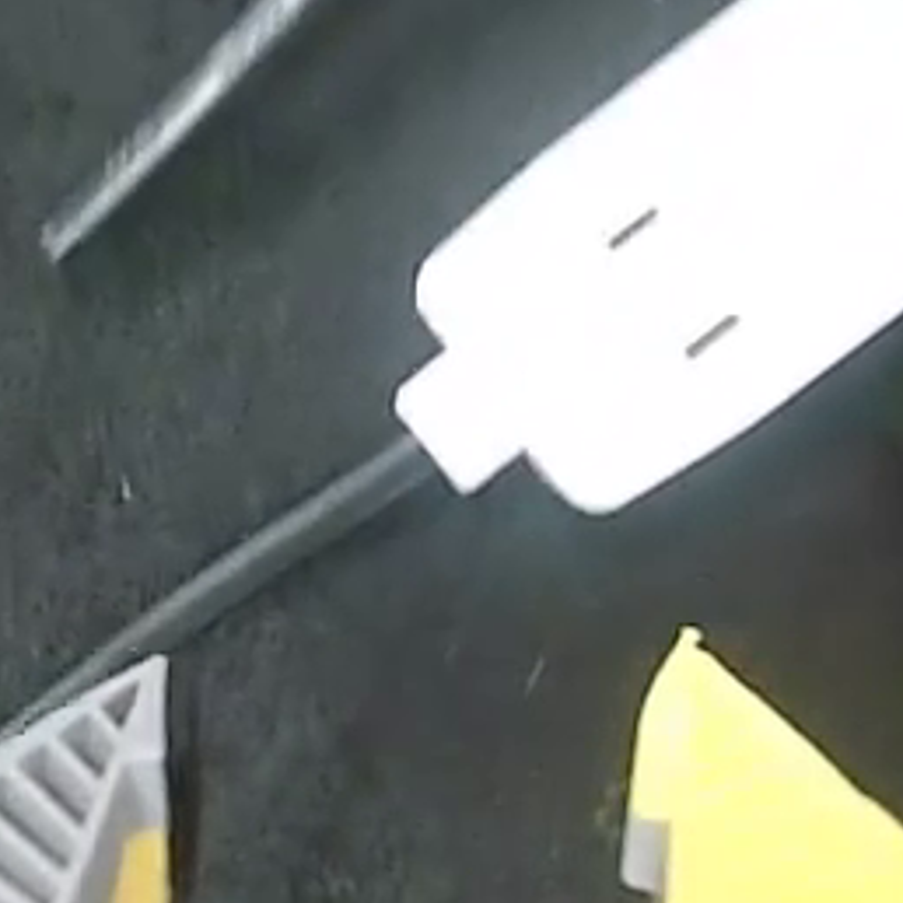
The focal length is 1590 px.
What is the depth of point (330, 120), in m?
0.154
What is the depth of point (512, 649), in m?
0.163
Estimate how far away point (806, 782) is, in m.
0.102
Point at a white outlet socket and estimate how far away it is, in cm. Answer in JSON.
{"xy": [726, 271], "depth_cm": 13.7}
